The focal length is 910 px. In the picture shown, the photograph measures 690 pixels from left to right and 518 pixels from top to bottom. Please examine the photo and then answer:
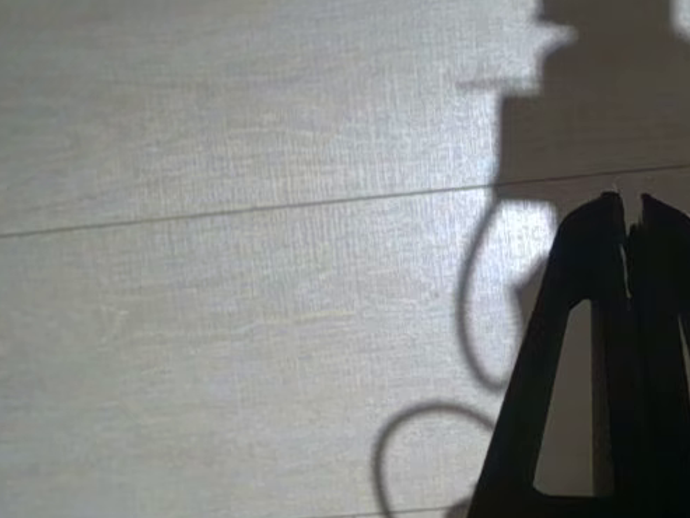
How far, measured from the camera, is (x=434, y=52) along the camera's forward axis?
0.531 metres

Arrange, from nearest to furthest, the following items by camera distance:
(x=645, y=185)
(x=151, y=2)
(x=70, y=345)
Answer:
1. (x=645, y=185)
2. (x=151, y=2)
3. (x=70, y=345)

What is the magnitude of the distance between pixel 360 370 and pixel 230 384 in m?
0.083

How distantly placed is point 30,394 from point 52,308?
0.059 meters

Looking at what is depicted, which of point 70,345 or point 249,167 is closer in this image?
point 249,167

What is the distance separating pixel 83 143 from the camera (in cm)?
59.2

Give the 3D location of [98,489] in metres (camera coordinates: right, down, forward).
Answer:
(-0.152, 0.148, 0.633)

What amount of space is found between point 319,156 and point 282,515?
23.0 centimetres

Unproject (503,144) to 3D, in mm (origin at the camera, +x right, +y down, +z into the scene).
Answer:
(93, -67, 529)

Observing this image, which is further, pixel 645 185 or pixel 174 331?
pixel 174 331

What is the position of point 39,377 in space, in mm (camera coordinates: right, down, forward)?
(-185, 74, 628)

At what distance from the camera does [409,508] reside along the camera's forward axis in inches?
22.83

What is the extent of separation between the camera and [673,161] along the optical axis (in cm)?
50.6

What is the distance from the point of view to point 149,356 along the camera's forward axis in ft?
1.986

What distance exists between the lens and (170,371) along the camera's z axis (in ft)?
1.981

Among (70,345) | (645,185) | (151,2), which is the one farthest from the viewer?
(70,345)

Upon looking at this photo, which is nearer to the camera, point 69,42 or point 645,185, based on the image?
point 645,185

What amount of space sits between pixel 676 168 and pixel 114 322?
0.356 m

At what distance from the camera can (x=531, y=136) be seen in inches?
20.65

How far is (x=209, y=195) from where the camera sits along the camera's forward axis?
57.7cm

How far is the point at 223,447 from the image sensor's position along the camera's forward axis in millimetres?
604

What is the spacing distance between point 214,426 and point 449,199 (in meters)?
0.208

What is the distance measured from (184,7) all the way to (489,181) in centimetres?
20.3
